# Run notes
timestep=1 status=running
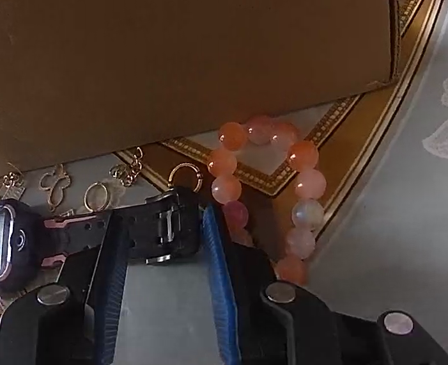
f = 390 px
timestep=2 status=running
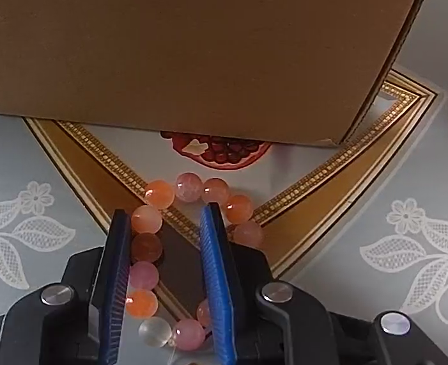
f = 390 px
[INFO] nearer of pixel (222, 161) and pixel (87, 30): pixel (87, 30)
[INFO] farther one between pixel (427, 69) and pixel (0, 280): pixel (427, 69)
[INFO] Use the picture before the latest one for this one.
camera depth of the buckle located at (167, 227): 12.8 centimeters
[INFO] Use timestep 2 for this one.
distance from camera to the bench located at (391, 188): 13.7 centimeters
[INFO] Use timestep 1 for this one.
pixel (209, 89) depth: 11.7 centimeters
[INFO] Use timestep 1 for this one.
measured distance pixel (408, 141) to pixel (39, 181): 15.6 centimeters
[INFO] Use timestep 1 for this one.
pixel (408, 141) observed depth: 11.5 centimeters
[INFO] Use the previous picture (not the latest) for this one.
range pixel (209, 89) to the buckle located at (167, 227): 4.6 centimeters
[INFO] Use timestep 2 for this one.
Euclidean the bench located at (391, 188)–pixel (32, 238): 13.0 centimeters
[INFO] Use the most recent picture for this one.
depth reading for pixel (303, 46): 10.0 centimeters
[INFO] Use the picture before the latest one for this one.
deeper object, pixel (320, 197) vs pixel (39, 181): pixel (39, 181)
